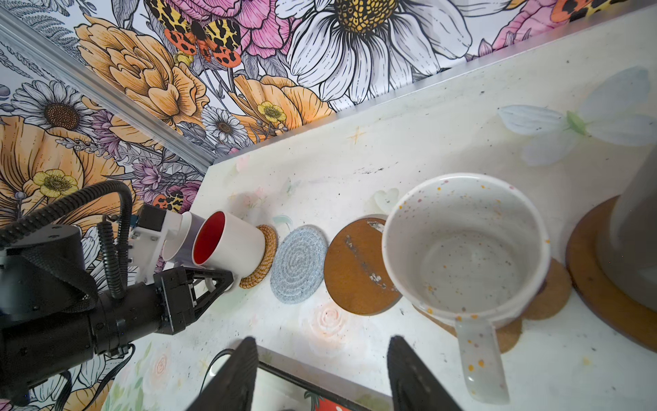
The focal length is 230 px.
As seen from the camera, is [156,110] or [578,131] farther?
[156,110]

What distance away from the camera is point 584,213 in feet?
0.62

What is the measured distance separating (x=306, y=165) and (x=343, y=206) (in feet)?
0.45

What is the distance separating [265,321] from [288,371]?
3.04 inches

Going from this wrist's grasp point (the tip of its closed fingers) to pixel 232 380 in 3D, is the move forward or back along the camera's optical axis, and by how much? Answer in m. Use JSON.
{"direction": "back", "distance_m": 0.025}

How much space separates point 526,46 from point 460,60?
7.6 cm

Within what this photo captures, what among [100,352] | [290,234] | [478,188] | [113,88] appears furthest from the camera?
[113,88]

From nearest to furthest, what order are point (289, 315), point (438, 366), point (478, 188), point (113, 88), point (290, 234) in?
point (478, 188)
point (438, 366)
point (289, 315)
point (290, 234)
point (113, 88)

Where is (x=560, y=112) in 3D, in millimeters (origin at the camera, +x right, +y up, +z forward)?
(239, 99, 231)

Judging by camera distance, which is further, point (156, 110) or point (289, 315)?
point (156, 110)

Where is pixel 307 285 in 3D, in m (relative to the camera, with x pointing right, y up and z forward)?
(-0.019, -0.086, 0.312)

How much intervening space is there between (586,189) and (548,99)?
106 mm

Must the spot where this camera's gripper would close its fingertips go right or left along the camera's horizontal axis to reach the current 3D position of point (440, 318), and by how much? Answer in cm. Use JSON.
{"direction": "right", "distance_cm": 7.1}

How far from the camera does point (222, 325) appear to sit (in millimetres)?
387

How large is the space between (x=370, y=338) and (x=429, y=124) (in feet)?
0.88

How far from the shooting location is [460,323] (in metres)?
0.13

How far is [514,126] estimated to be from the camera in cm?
25.0

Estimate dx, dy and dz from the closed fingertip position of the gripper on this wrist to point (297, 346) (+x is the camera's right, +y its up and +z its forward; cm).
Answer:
(-3.0, -10.1, 19.6)

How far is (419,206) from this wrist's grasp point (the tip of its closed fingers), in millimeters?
131

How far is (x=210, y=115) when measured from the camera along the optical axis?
1.907 feet

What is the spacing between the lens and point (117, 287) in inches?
8.99

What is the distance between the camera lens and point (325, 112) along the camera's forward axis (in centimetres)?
48.9

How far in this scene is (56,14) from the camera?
428 millimetres

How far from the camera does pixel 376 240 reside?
0.27m

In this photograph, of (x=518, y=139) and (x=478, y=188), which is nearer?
(x=478, y=188)

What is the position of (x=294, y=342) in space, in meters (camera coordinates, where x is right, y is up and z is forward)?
(-0.034, -0.149, 0.295)

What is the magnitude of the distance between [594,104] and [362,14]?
0.913ft
